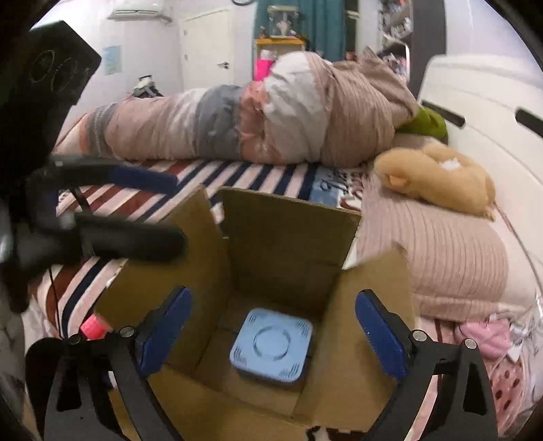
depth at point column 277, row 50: 208.4 centimeters
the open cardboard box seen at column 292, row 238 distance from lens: 19.8 centimeters
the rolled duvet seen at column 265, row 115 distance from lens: 51.7 centimeters
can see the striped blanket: yes
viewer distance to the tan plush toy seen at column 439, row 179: 31.0 centimeters
